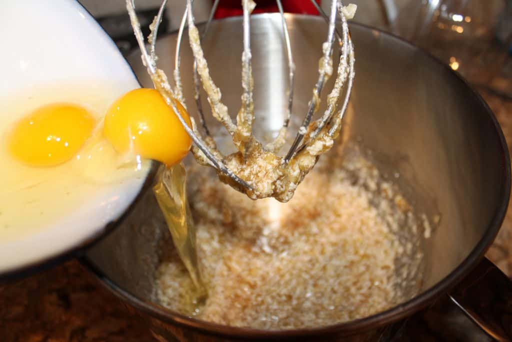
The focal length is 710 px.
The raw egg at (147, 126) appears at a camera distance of 0.30 m.
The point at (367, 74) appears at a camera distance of 0.41 m.
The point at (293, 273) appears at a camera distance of 0.40 m.
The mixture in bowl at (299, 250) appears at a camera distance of 0.41 m.
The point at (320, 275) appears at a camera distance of 0.40 m.
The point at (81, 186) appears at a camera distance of 0.29 m.
